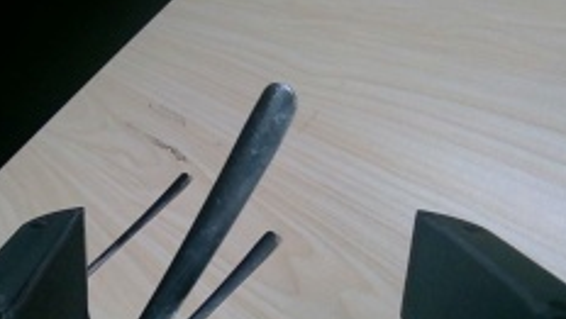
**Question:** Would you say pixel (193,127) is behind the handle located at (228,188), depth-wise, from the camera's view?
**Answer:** yes

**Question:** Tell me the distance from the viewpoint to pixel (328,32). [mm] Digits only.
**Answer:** 396

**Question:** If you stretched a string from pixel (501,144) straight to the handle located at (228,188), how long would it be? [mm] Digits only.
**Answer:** 204

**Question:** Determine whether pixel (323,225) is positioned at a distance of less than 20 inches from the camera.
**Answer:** yes

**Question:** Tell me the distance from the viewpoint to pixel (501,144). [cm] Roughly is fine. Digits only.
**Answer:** 28

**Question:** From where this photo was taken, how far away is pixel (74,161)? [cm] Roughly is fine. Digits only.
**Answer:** 43

